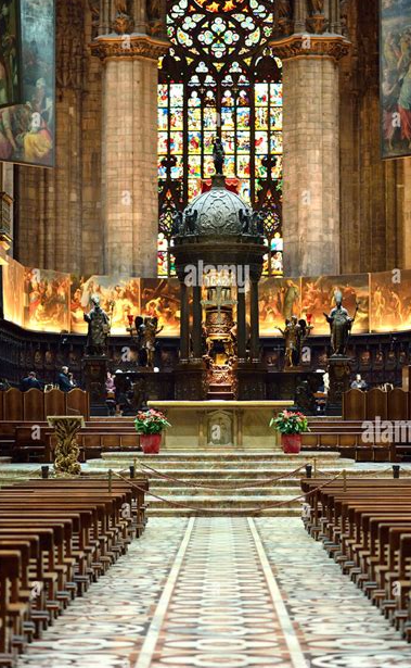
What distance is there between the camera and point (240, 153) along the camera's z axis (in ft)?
170

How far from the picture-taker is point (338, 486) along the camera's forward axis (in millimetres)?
18778

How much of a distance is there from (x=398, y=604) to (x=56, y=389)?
2233cm

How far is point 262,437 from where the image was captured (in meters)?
27.4

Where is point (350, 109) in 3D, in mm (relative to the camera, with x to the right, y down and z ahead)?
(5024, -7760, 52575)

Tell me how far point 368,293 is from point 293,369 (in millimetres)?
7430

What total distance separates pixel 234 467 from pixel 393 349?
19.2 meters

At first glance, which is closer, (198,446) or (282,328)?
(198,446)

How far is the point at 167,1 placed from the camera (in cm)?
5261

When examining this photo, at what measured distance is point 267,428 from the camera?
90.0ft

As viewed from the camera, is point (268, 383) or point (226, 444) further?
point (268, 383)

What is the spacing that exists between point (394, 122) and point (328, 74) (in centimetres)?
1164

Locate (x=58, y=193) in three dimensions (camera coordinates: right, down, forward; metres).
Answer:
(-4.94, -4.68, 51.05)

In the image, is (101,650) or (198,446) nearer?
(101,650)

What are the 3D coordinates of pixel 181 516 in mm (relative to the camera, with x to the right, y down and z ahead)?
(-344, 2627, 22058)

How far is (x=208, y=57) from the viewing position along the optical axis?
5264 cm

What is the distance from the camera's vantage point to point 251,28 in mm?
52734

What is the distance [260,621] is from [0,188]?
109ft

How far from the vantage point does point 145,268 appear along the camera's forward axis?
1774 inches

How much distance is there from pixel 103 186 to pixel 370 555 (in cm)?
3414

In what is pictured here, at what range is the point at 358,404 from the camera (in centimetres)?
3239

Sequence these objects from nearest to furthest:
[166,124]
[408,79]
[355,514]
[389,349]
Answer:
[355,514]
[408,79]
[389,349]
[166,124]

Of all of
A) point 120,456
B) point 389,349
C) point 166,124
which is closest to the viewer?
point 120,456
